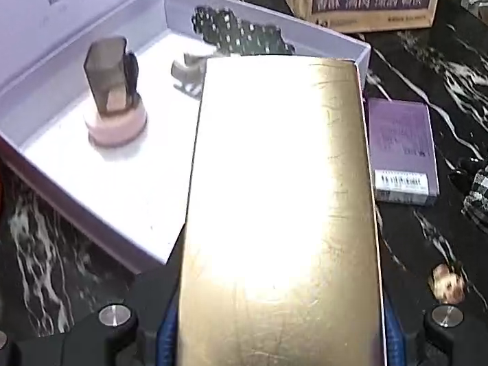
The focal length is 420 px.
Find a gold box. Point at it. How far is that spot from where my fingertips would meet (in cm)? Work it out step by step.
Where the fingertips would meet: pixel (275, 235), depth ≈ 13.1 cm
Gold box: pixel (279, 353), depth ≈ 7.7 cm
Forward = object depth - fingertip depth = 7.7 - 13.1 = -5.4 cm
Right of the fingertips ≈ 0.1 cm
Down from the fingertips ≈ 1.2 cm
Total distance = sqrt(forward^2 + right^2 + down^2) = sqrt((-5.4)^2 + 0.1^2 + 1.2^2) = 5.5 cm
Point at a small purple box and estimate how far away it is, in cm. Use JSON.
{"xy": [401, 143], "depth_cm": 30.4}
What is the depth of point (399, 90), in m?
0.37
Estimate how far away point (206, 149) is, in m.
0.10
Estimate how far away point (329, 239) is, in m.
0.09
